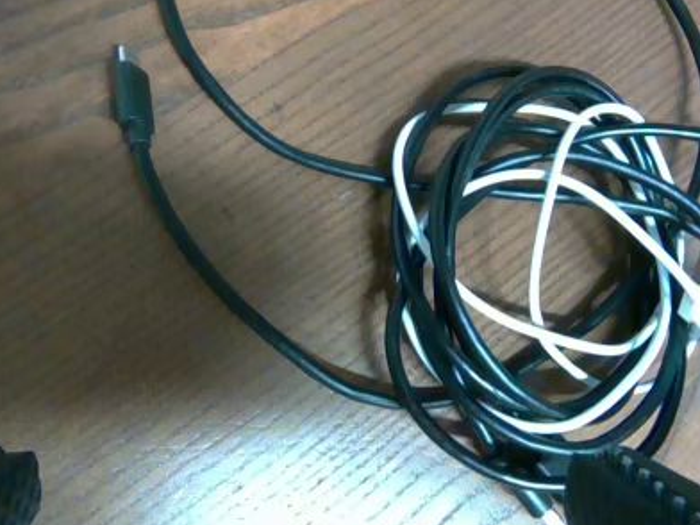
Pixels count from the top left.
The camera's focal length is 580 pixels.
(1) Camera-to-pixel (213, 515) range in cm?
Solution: Estimated at 16.2 cm.
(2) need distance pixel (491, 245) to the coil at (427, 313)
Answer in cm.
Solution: Roughly 4.6 cm.
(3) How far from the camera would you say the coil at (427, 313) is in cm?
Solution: The camera is 17.1 cm from the coil at (427, 313).
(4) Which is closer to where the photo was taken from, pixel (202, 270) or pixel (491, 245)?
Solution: It looks like pixel (202, 270) is nearer.
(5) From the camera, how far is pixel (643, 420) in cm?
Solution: 18.2 cm.
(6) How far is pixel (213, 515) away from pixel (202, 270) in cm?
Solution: About 7.1 cm, straight-line.
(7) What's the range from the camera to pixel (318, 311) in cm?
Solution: Depth: 18.1 cm.
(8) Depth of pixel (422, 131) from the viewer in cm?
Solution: It's roughly 19.2 cm from the lens.
